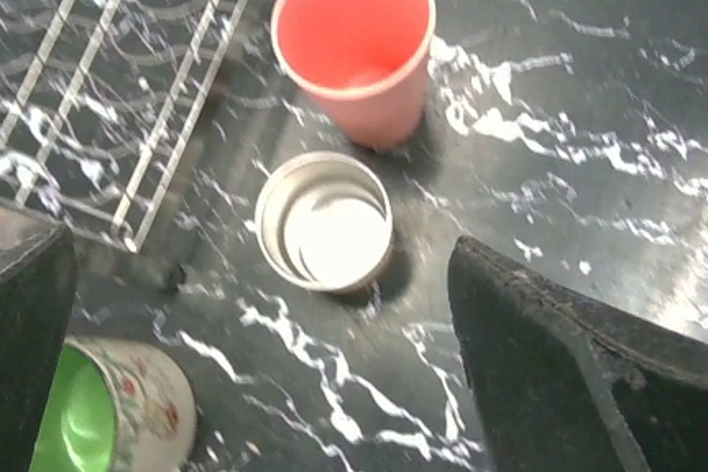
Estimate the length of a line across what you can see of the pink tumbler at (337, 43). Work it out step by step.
Actual size: about 8.4 cm
Edges: (273, 36), (428, 54)
Size in pixels = sqrt((428 - 273)^2 + (54 - 36)^2) = 156 px
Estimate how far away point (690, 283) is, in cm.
37.6
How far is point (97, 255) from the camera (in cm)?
40.2
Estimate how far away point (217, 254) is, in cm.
46.3
